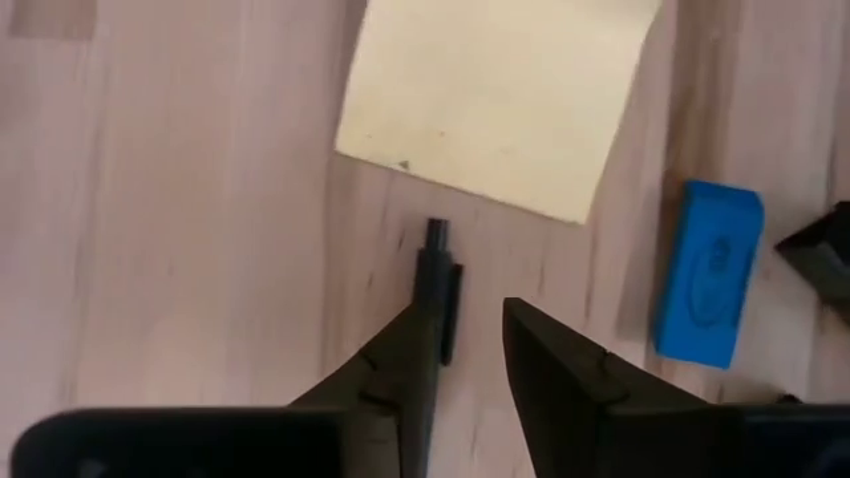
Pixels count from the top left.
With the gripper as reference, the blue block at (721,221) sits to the right.
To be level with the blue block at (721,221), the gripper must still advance 1.5 centimetres.
